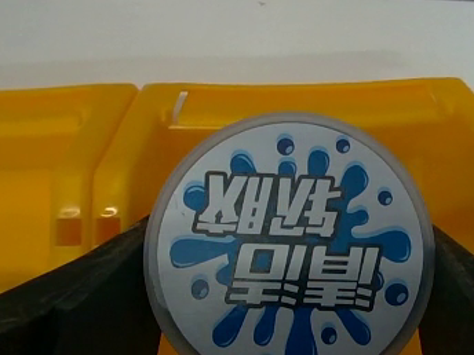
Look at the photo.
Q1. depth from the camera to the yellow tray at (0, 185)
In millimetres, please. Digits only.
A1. 214

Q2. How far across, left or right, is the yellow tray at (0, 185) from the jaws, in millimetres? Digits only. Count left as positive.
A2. +119

